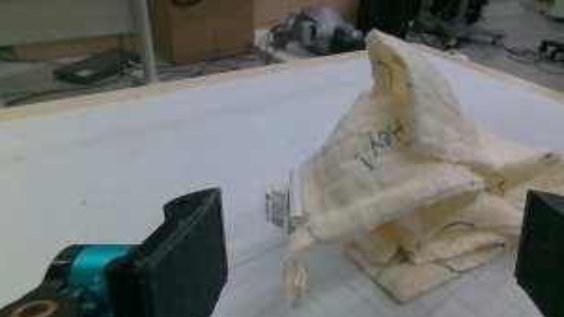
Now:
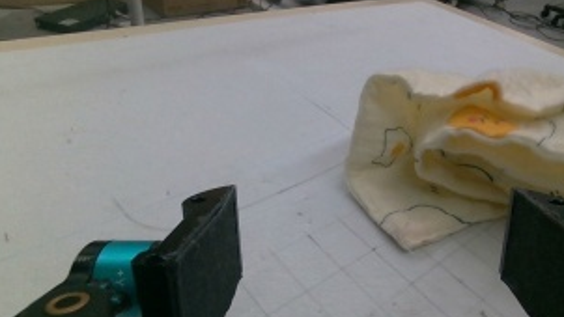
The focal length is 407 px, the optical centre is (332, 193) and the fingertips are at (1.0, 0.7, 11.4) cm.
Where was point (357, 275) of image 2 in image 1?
out of view
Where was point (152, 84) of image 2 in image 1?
[161, 144]
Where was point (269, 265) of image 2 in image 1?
out of view
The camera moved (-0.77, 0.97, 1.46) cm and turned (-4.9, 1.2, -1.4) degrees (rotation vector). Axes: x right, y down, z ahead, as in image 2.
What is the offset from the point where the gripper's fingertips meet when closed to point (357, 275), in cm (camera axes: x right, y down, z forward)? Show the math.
Same point in image 1: out of view, so can't triangulate
Depth by eye ≈ 17.6 cm
Right of the camera = (x - centre x) · depth / focal length = (357 - 332) · 17.6 / 407 = 1.1 cm
Down from the camera = (y - centre y) · depth / focal length = (275 - 193) · 17.6 / 407 = 3.5 cm
Offset = (right, down, depth) - fingertips = (1.1, 3.5, 17.6) - (1.0, 0.7, 11.4) = (0.1, 2.8, 6.2) cm
Would the fingertips close on that exact spot? no
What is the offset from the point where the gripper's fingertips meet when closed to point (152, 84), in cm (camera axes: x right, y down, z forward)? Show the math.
Same point in image 1: (161, 144)
Lens distortion: small
Without the rotation = (161, 144) rotated by (4.9, -1.2, 1.4) degrees = (150, 103)
Shift in y = 103 - 84 = 19 px
Pixels from centre = 103 - 193 = -90 px
Depth = (focal length · move down - pixels from centre · move ahead) / shift = (407 · 0.97 - (-90) · 1.46) / 19 = (394.79 - (-131.4)) / 19 = 526.19 / 19 = 27.7 cm
Right of the camera ≈ -12.4 cm
Down from the camera ≈ -7.5 cm
Offset = (right, down, depth) - fingertips = (-12.4, -7.5, 27.7) - (1.0, 0.7, 11.4) = (-13.4, -8.2, 16.3) cm
Would the fingertips close on that exact spot? no
